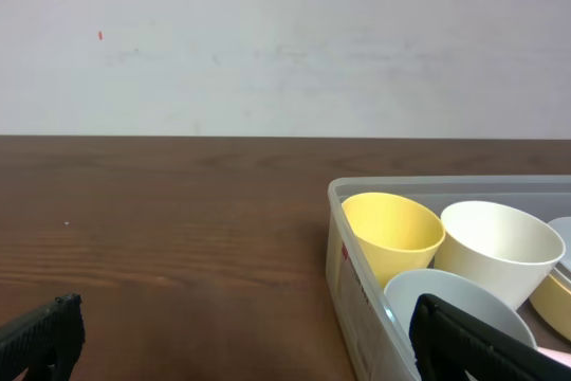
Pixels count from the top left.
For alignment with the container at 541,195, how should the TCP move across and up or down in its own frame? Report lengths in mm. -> Right 264 millimetres; down 63 millimetres.
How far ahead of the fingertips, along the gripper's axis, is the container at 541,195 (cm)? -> 19.8 centimetres.
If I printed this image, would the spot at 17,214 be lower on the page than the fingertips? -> No.
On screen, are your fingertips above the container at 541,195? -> No.
